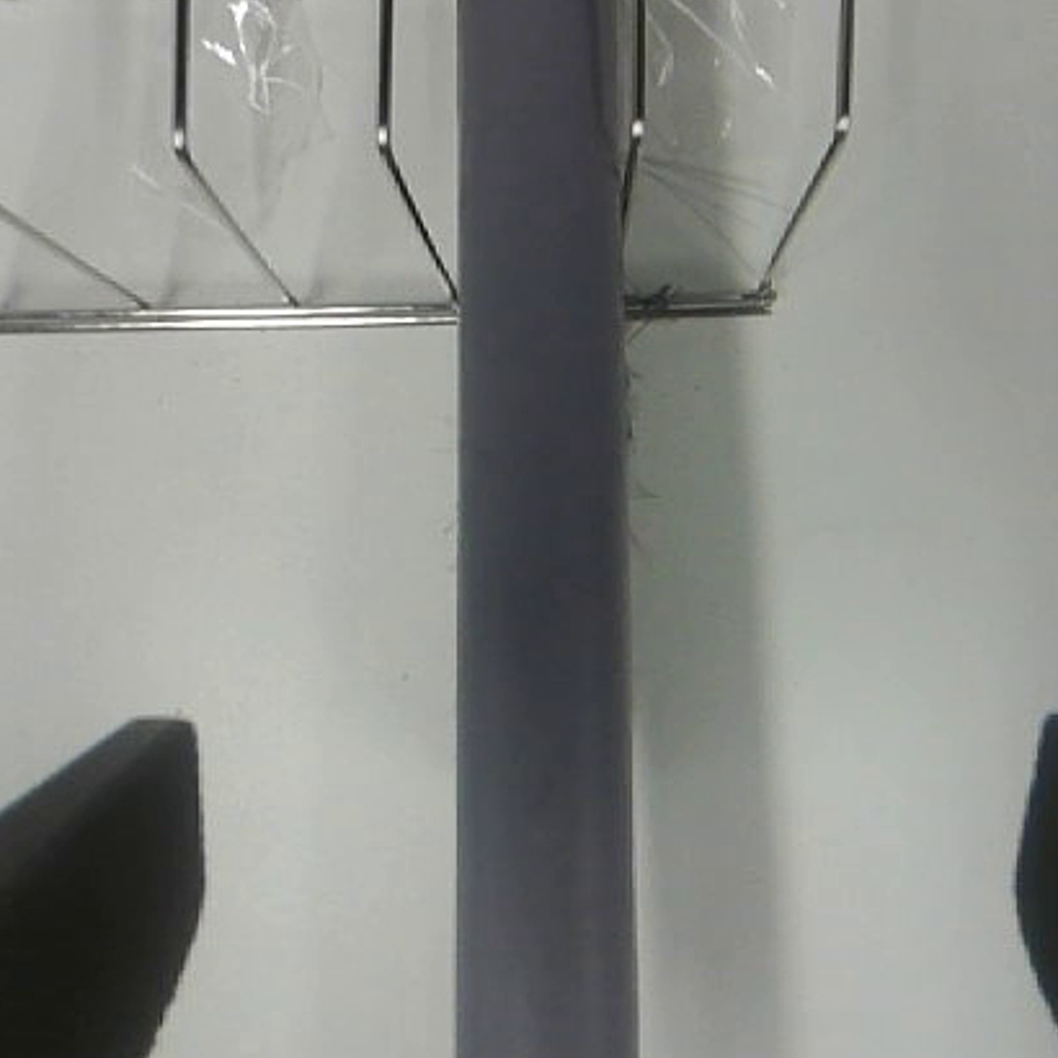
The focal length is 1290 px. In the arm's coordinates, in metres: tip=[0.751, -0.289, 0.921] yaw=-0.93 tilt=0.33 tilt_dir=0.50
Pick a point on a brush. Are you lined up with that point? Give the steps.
Brush: pixel (543, 672)
Where the gripper would land: (573, 646)
Gap right in the image ≈ -0.004 m
Gap up in the image ≈ -0.004 m
Image right, in the arm's axes = (cos(yaw), sin(yaw)) = (cos(-0.93), sin(-0.93)) = (0.598, -0.802)
Image up, in the arm's axes = (-sin(yaw), cos(yaw)) = (0.802, 0.598)
Move = gap right * image right + gap up * image up = -0.004 * (0.598, -0.802) + (-0.004) * (0.802, 0.598) = (-0.006, 0.001) m
Goal = tip + move = (0.751, -0.289) + (-0.006, 0.001) = (0.745, -0.288) m
Distance to move = sqrt((-0.006)^2 + 0.001^2) = 0.006 m
Lined up (within 0.02 m)? 0.006 < 0.02, so yes
